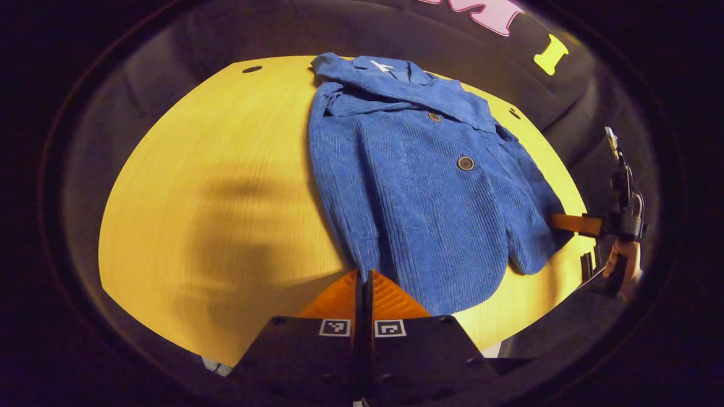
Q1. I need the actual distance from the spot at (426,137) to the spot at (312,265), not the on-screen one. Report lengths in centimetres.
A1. approximately 21.3 cm

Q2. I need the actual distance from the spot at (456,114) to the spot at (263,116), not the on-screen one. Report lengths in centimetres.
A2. approximately 30.4 cm

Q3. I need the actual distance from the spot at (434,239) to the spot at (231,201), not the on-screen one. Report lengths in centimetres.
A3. approximately 19.7 cm

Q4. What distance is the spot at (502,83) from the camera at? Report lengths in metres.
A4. approximately 0.446 m

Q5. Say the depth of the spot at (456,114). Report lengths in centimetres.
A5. approximately 27.2 cm

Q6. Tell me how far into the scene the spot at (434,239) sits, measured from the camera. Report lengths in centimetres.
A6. approximately 16.4 cm

